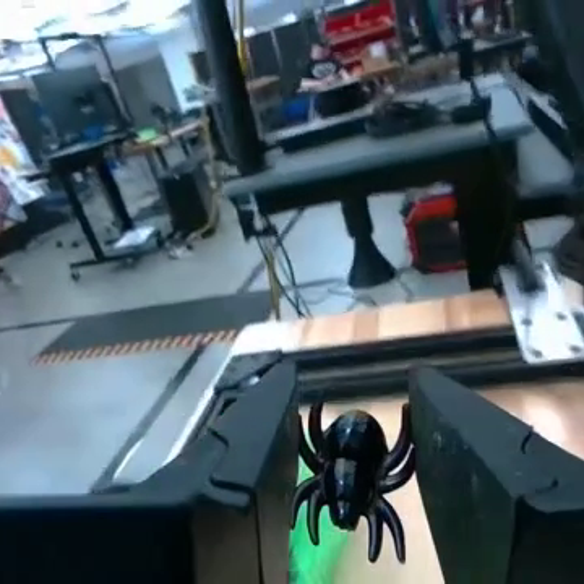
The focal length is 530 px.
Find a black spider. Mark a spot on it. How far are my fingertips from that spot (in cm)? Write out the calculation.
Where the fingertips would meet: pixel (355, 388), depth ≈ 11.0 cm
Black spider: pixel (351, 463), depth ≈ 9.7 cm
Forward = object depth − fingertip depth = 9.7 − 11.0 = -1.3 cm
Right of the fingertips ≈ -0.2 cm
Down from the fingertips ≈ 1.2 cm
Distance = √(forward² + right² + down²) = √((-1.3)² + (-0.2)² + 1.2²) = 1.8 cm
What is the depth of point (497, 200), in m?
0.710
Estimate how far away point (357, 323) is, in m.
0.617
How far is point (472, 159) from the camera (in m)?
0.690
